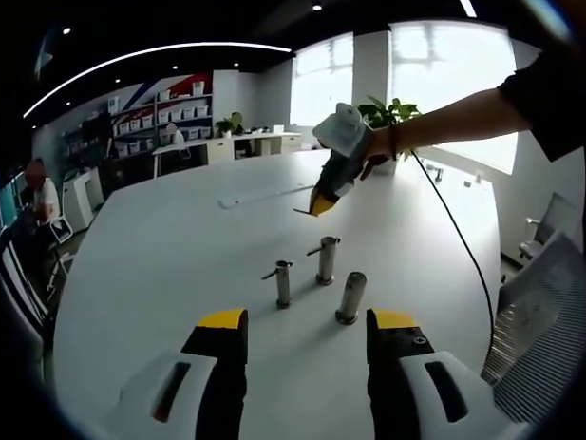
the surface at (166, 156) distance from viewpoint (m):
3.263
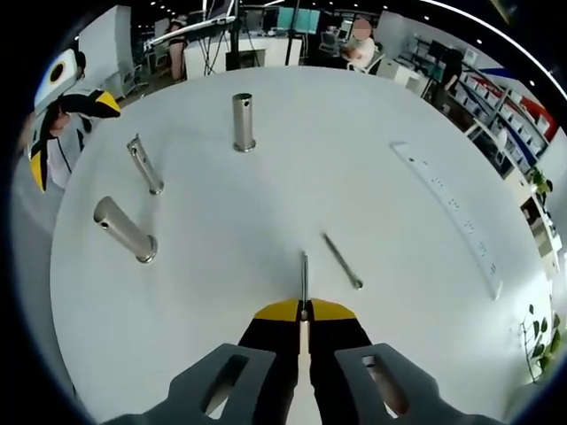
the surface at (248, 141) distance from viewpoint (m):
0.189
